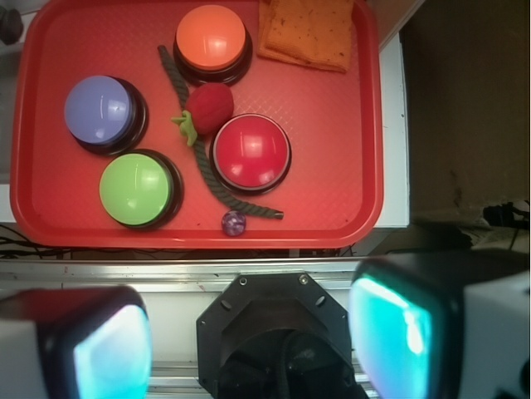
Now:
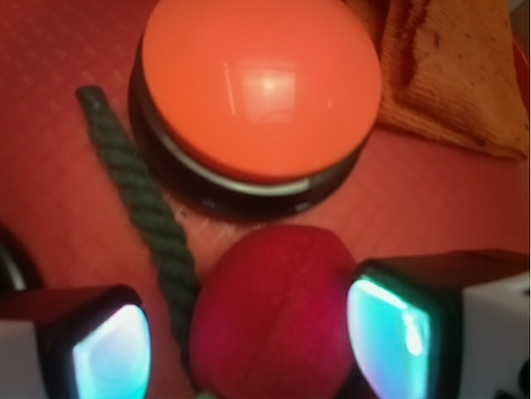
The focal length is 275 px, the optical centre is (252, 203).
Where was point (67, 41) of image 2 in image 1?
[153, 30]
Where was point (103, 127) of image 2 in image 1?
[165, 58]
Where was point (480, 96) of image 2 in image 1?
[302, 43]
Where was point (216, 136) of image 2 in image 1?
[193, 56]
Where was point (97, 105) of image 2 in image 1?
[164, 51]
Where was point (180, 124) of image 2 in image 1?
[185, 53]
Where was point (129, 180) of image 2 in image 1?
[173, 73]
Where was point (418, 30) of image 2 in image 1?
[273, 19]
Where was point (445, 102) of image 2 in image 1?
[282, 46]
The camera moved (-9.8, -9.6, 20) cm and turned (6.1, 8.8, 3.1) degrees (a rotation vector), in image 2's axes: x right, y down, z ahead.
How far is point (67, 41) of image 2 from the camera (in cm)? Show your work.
Same point in image 1: (153, 30)
Lens distortion: too large to triangulate
Depth ≈ 9.8 cm
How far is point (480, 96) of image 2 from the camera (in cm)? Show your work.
Same point in image 1: (302, 43)
Lens distortion: too large to triangulate
Depth ≈ 10.7 cm
